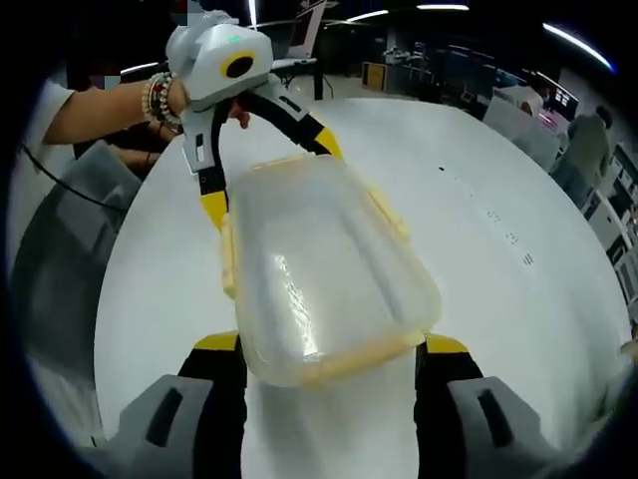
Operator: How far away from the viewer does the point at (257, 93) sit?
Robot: It's roughly 0.16m from the lens.
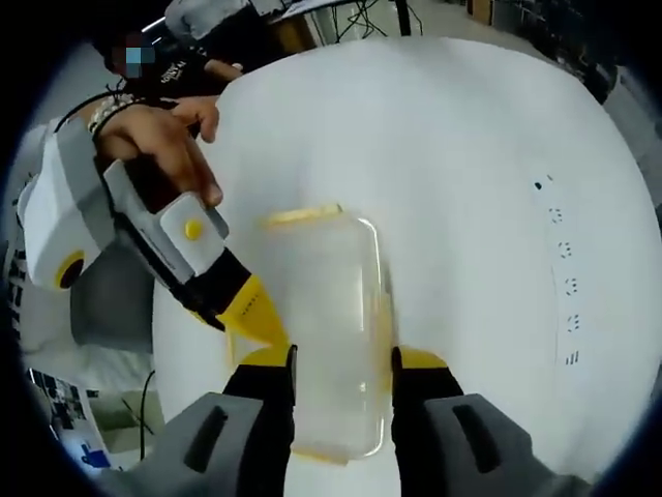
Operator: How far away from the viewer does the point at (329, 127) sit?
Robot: It's roughly 0.27m from the lens.
